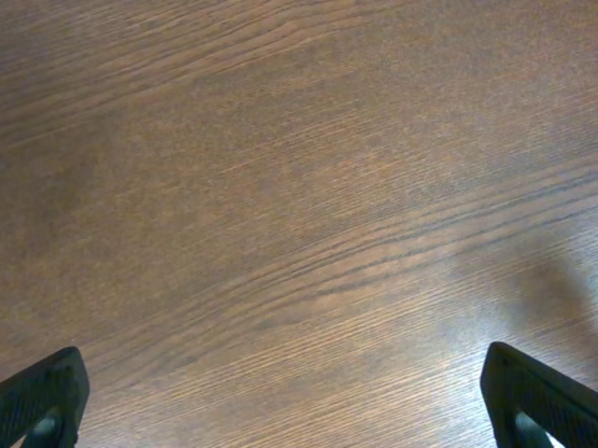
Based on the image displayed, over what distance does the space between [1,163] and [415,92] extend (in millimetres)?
273

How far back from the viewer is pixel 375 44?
0.883 ft

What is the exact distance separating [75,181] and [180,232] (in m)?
0.075

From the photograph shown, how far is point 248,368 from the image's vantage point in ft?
0.855

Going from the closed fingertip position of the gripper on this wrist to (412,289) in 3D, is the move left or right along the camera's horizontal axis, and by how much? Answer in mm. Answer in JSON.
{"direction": "right", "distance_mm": 79}

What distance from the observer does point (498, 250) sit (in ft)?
0.895

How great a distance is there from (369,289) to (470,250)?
7.2 cm

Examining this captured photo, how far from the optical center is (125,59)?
258 mm

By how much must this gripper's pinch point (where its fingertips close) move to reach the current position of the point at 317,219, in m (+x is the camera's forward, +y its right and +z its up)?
(0.170, 0.015, 0.037)

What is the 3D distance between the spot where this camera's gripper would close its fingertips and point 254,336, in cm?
17.3

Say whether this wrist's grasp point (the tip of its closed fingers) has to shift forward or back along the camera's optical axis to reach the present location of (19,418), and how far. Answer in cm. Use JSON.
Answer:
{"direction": "back", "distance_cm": 2.5}

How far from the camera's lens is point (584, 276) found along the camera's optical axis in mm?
276

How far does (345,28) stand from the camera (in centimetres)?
26.8

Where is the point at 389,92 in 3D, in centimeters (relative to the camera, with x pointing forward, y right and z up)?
(26.9, 6.0, 8.7)

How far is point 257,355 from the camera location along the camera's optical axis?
26.1 cm

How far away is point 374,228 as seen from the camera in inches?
10.53

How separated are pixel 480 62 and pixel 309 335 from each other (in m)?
0.215

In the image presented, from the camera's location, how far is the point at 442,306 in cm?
27.0

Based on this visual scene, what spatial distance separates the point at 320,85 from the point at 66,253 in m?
0.197

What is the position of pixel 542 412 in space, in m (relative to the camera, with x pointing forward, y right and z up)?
(0.075, 0.045, -0.035)

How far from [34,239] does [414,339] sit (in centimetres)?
25.5

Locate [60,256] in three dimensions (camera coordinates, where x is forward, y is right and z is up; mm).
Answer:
(254, -153, -21)
